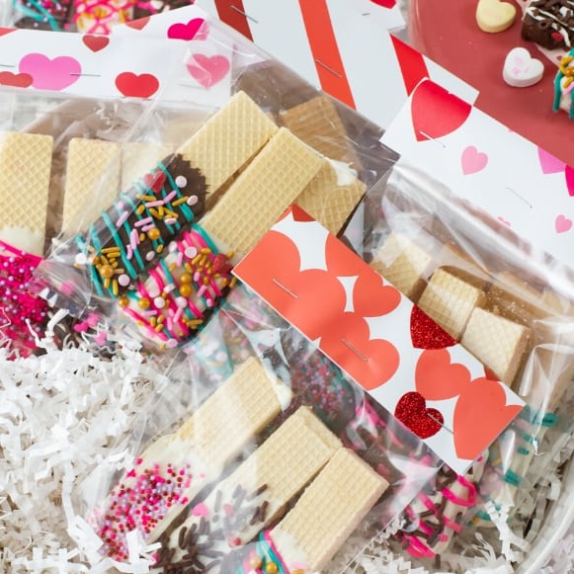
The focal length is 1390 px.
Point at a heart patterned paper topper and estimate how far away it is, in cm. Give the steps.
Location: (378, 339)
Edges: (264, 236), (493, 440)
Apparent size = sqrt((493 - 264)^2 + (440 - 236)^2) = 307 px
True size ≈ 10.1 cm
Depth = focal length * true size / apparent size = 1390 * 10.1 / 307 = 45.7 cm
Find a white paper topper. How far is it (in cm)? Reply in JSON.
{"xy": [88, 64], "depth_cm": 51.0}
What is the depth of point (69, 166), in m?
0.50
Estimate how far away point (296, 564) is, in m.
0.45
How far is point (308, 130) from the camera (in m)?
0.50
